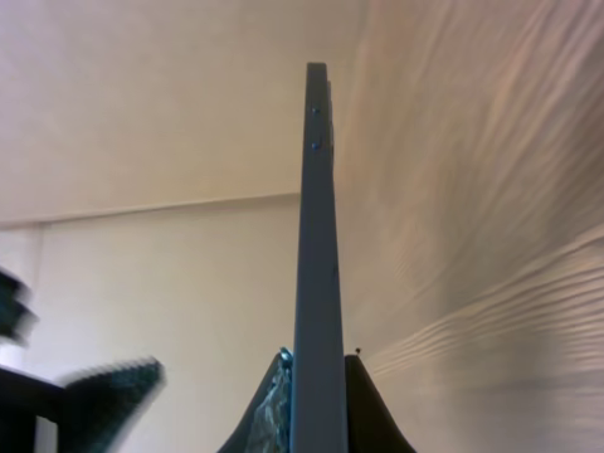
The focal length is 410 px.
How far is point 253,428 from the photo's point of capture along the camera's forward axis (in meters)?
0.063

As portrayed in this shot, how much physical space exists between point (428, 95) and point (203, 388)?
713 millimetres

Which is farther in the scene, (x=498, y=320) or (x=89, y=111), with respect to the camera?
(x=89, y=111)

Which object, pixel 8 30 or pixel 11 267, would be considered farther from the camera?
pixel 11 267

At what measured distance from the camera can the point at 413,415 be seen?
0.572 m

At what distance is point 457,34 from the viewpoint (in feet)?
1.031

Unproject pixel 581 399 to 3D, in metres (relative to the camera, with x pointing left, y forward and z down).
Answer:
(-0.176, 0.243, 0.109)

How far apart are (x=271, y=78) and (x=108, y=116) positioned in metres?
0.246

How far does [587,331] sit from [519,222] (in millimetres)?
82

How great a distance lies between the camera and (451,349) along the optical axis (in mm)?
415

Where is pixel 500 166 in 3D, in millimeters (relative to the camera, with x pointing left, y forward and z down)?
(-144, 287, -44)

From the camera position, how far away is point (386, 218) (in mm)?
544

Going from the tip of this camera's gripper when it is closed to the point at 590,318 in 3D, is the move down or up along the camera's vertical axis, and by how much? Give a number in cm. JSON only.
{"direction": "down", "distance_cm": 2.0}

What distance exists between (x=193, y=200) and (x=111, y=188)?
16.3 cm

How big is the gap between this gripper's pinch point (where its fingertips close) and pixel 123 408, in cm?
20.1

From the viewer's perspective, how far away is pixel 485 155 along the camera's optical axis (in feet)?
0.998

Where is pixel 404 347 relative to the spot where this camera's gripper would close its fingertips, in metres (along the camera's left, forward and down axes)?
(-0.137, 0.465, 0.135)

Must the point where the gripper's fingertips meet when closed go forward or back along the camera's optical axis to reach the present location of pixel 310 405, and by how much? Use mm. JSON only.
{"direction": "back", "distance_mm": 31}

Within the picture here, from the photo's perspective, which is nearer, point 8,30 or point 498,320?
point 498,320

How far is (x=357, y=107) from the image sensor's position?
1.931 ft

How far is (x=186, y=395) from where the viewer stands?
2.711 ft

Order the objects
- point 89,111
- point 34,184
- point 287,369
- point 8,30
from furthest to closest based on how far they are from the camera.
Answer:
point 34,184, point 89,111, point 8,30, point 287,369

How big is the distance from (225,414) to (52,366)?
0.360m

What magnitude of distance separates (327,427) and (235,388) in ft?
2.748

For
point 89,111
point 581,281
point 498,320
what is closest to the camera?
point 581,281

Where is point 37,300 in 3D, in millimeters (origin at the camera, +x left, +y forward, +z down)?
(556, 895, 155)

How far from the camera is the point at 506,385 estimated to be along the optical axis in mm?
325
